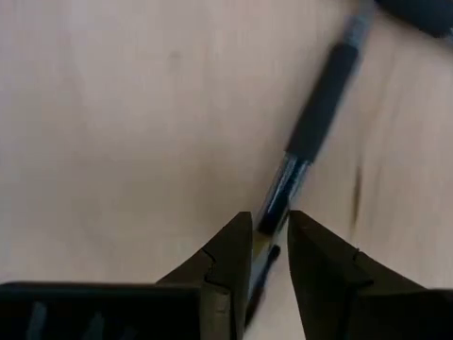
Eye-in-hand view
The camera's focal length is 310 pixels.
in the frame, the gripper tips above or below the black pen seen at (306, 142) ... below
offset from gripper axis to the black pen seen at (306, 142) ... right by 1.3 cm; up by 2.9 cm
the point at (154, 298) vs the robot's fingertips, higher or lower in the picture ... lower
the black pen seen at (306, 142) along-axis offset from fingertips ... 0.7 cm
